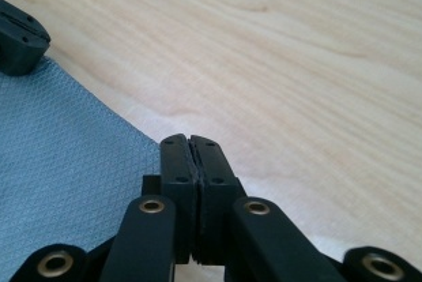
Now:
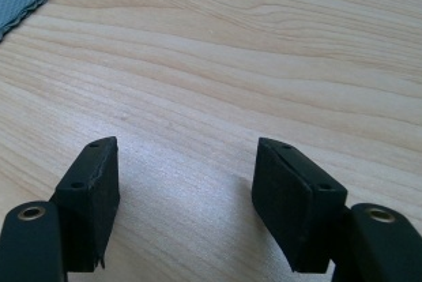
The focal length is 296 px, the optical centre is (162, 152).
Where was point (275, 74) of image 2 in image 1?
out of view
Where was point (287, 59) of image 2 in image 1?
out of view
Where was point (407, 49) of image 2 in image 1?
out of view
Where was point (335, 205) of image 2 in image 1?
on the gripper
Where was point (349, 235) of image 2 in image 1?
on the gripper
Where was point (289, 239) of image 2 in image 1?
on the gripper
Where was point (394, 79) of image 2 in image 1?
out of view
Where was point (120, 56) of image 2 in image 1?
out of view
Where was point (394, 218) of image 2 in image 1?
on the gripper
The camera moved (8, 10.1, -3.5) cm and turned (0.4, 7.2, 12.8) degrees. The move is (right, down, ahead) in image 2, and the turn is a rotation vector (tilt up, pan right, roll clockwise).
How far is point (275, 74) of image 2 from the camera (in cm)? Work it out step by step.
Match in image 1: out of view, so can't triangulate
Estimated depth ≈ 13.8 cm
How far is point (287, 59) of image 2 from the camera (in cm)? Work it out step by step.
Match in image 1: out of view, so can't triangulate
Estimated depth ≈ 14.3 cm
